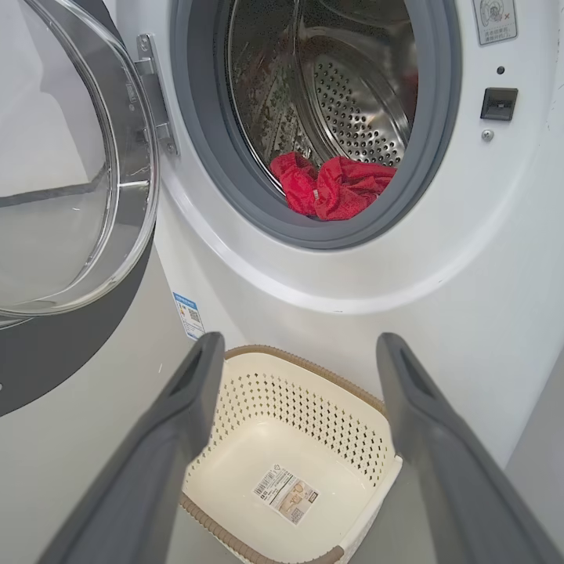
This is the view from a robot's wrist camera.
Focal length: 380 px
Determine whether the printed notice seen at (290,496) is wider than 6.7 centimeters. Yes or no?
no
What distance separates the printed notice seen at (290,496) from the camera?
54.6 centimeters
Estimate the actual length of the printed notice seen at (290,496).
7.9 centimeters
